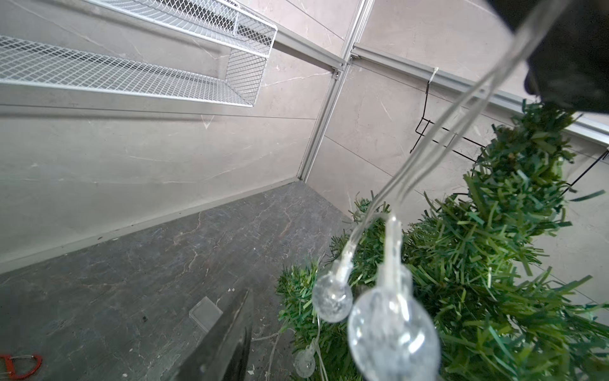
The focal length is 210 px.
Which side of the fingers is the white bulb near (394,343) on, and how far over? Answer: Right by 27 mm
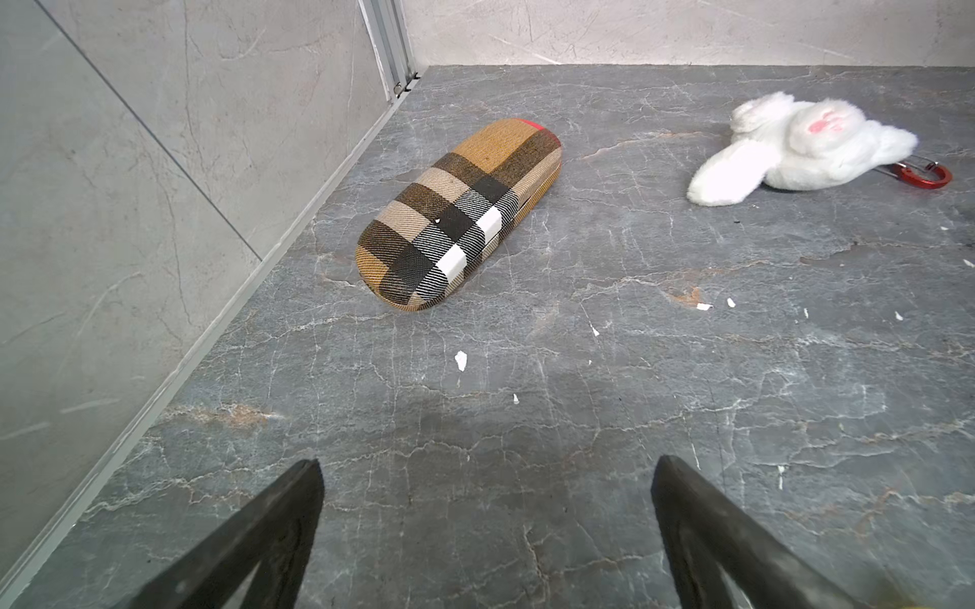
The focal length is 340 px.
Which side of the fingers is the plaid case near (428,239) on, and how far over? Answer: Left by 31 mm
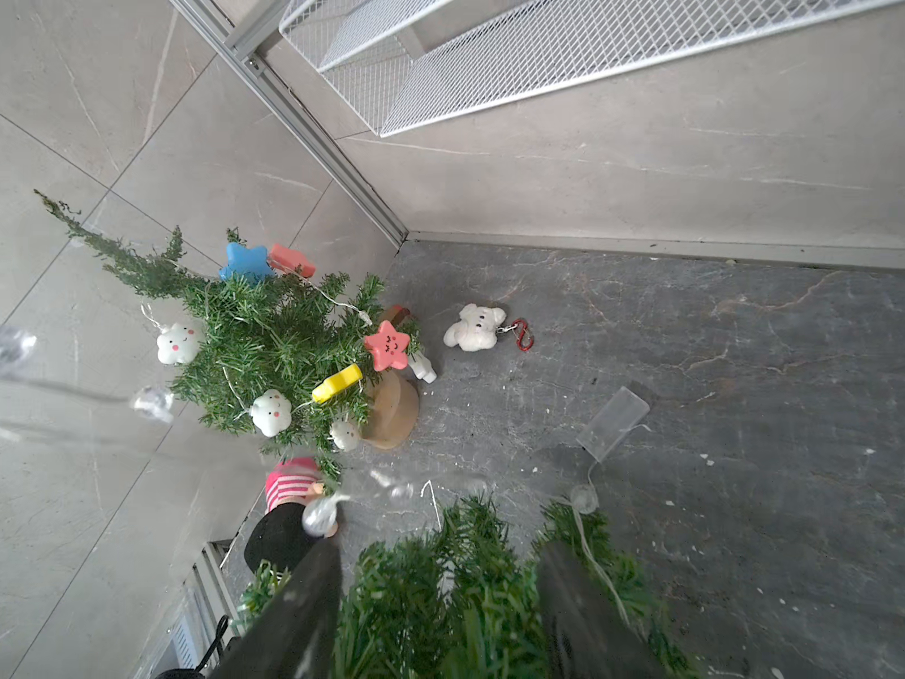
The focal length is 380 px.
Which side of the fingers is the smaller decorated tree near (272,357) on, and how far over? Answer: Left by 183 mm
